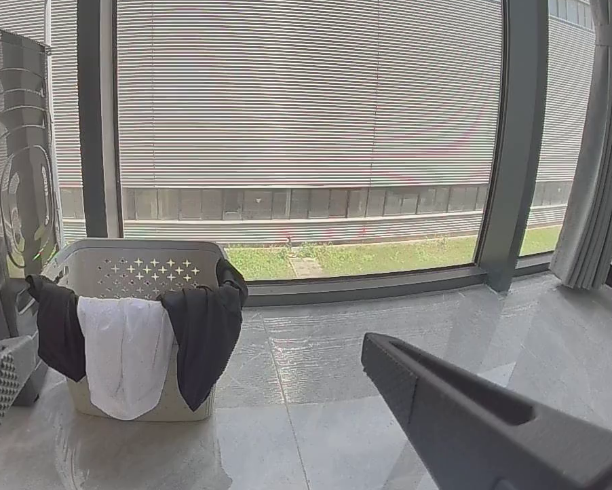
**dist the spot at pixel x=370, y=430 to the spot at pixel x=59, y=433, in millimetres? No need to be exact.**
707 millimeters

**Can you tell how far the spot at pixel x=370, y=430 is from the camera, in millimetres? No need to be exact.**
848 millimeters

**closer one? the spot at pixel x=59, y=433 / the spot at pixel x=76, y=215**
The spot at pixel x=59, y=433

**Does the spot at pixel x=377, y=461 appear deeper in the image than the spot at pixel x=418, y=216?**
Nope

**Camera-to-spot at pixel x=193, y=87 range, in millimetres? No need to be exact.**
954 millimeters

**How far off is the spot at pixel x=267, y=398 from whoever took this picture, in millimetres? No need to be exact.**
902 millimeters

